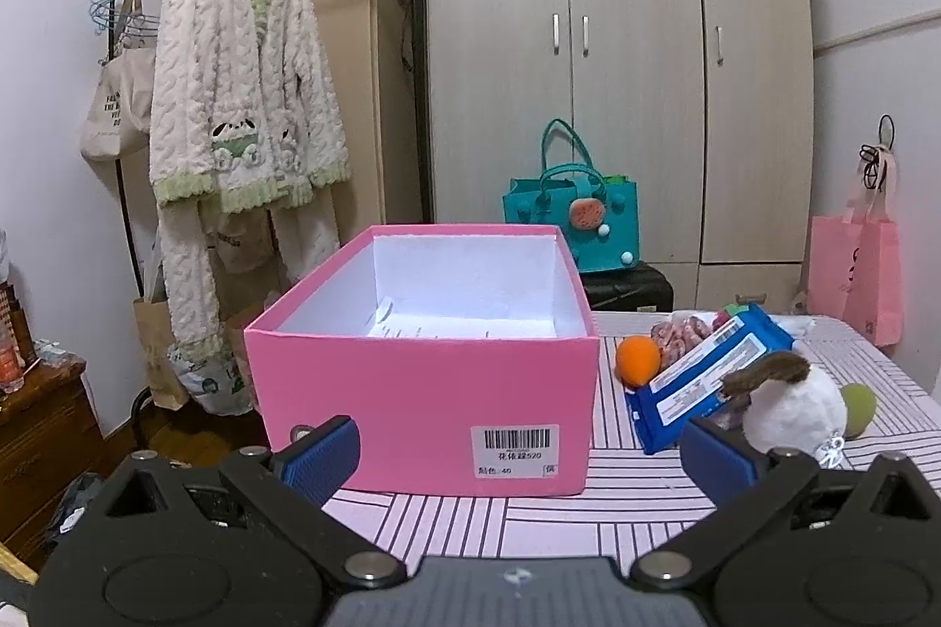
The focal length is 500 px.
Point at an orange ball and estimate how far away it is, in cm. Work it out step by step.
Location: (640, 354)
Endpoints: (638, 335), (638, 387)
Span in the image = 387 - 335 = 52 px
Real span ≈ 4.6 cm
Distance = focal length * real span / span in the image = 500 * 4.6 / 52 = 44.2 cm
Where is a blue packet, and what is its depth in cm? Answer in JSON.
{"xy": [681, 393], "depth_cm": 35.8}
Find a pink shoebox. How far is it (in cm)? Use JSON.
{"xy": [458, 341], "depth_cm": 26.1}
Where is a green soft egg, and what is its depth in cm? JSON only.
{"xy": [860, 399], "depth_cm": 32.2}
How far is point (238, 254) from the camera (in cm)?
136.1
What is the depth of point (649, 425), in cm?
35.5
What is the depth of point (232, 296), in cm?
141.2
